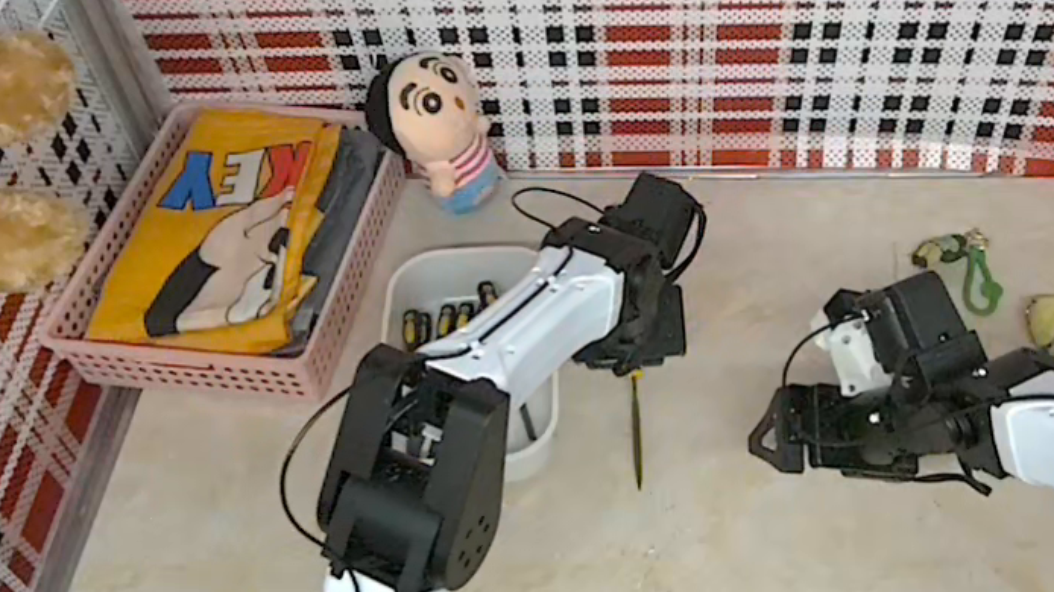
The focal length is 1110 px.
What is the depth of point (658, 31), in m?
1.154
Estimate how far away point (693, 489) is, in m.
1.008
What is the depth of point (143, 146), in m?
1.173
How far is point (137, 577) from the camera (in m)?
0.948
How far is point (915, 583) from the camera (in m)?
0.943
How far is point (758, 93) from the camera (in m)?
1.220
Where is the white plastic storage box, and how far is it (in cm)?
(421, 277), 107.9 cm
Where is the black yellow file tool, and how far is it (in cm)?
(634, 403), 104.7 cm
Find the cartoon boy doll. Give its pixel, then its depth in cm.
(421, 105), 110.3 cm
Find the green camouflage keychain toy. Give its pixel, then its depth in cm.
(928, 252), 115.5 cm
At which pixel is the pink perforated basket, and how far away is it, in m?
(210, 246), 1.086 m
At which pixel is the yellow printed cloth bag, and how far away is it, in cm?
(227, 236), 109.1 cm
